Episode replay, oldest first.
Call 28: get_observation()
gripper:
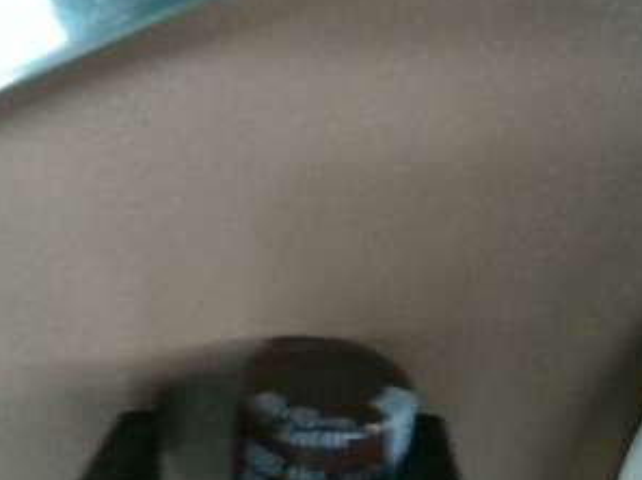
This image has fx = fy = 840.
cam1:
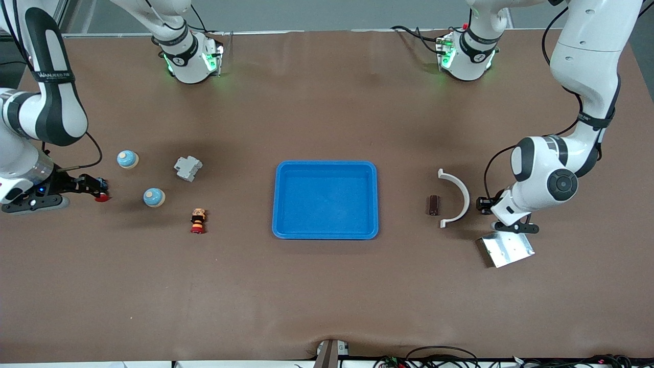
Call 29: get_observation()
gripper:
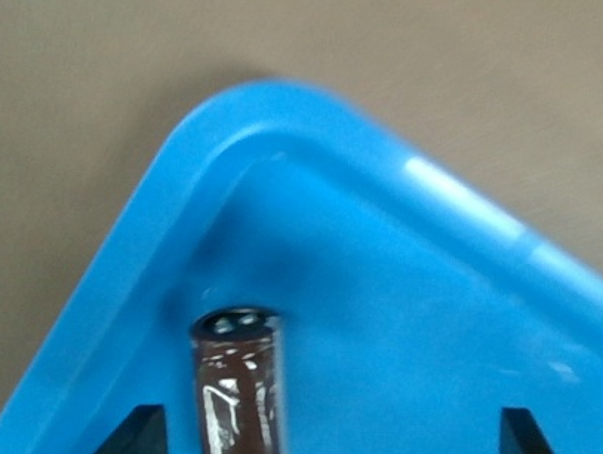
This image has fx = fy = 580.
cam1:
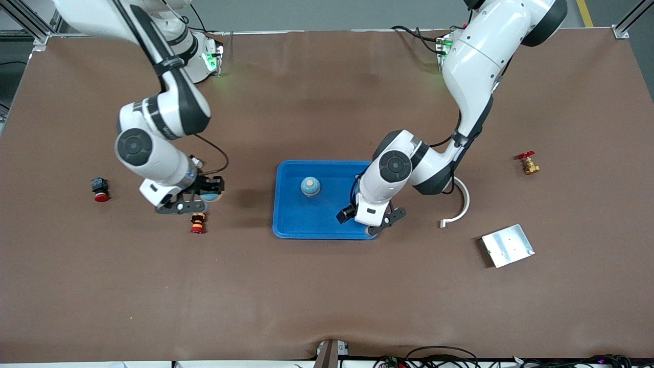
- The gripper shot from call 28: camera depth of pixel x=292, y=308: 6 inches
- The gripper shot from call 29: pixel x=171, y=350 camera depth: 8 inches
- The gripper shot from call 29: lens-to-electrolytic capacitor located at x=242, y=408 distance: 7 inches
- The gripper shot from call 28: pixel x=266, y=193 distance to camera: 6 inches
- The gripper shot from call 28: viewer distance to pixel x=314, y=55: 5 inches
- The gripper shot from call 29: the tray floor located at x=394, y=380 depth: 8 inches
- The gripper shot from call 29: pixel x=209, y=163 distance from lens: 6 inches
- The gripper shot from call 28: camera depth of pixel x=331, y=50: 5 inches
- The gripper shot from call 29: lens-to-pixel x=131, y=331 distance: 8 inches
